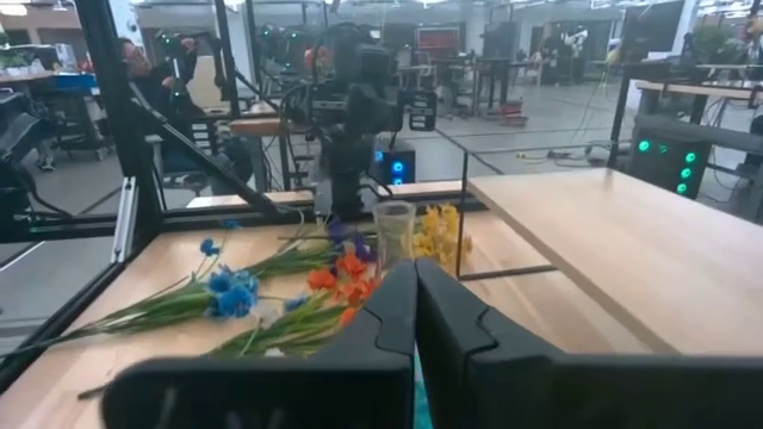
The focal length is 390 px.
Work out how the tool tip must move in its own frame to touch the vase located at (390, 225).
Left 0.1 cm, down 9.8 cm and forward 27.8 cm
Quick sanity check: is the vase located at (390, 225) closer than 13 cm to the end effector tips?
No
